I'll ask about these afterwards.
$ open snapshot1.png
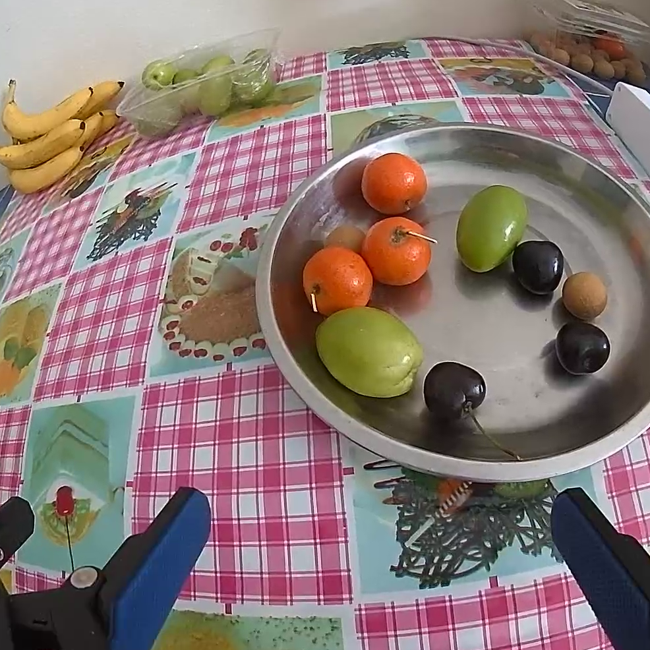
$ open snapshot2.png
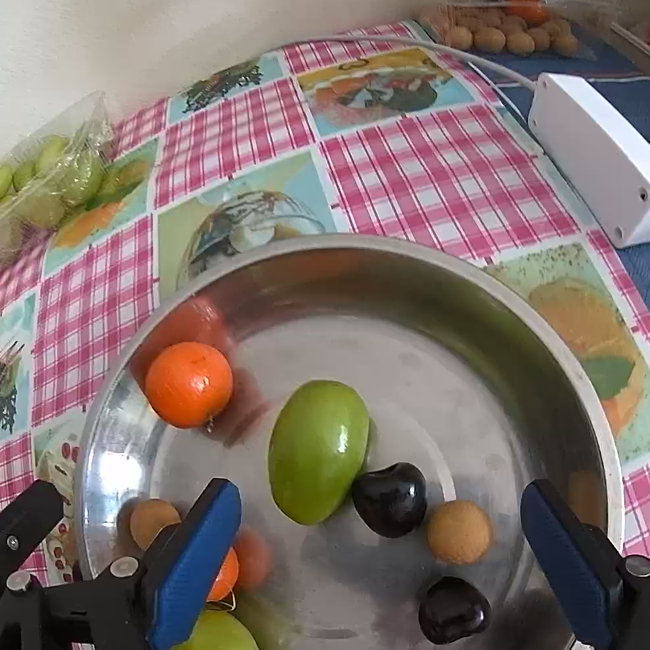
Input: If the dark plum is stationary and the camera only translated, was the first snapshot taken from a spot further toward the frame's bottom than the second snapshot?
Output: yes
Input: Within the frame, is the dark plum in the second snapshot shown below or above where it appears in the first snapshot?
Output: below
